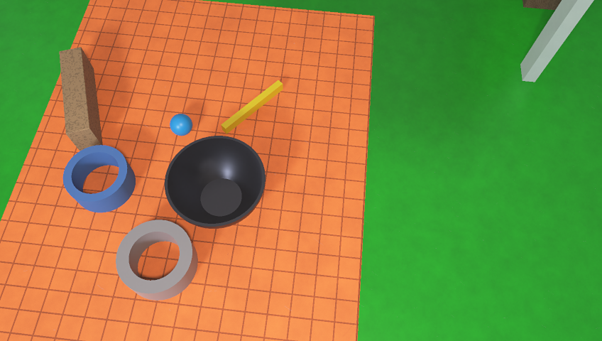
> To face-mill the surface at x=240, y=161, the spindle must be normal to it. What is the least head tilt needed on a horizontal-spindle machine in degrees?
32°
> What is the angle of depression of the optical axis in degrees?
64°
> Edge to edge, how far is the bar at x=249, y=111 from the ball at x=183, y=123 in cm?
5.1 cm
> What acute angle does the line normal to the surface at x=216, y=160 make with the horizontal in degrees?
35°
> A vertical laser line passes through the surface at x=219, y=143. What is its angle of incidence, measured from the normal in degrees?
78°
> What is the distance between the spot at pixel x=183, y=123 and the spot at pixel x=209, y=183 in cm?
11.6 cm
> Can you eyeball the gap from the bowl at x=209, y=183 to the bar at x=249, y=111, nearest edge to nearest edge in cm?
6.0 cm
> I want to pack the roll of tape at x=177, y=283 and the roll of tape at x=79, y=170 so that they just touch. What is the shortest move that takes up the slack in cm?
7.1 cm
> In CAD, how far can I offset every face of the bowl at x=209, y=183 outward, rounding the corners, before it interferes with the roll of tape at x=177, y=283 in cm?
1.3 cm
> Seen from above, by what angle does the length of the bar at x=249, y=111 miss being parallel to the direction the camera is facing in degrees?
44°
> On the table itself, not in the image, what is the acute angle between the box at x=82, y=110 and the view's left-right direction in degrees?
74°
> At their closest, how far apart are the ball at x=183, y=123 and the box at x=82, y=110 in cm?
12.4 cm
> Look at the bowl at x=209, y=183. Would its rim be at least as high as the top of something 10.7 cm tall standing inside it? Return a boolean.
false
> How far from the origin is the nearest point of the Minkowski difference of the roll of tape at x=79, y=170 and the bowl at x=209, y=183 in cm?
7.5 cm
